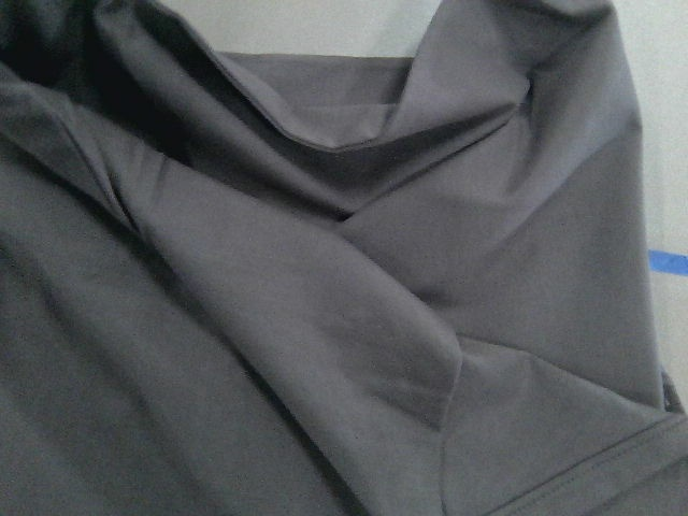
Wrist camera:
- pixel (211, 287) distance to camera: 8 inches.
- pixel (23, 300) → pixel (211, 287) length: 3 inches.
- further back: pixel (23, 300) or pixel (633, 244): Pixel (633, 244).
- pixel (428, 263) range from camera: 9 inches.
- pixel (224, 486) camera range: 8 inches.
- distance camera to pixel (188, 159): 9 inches.
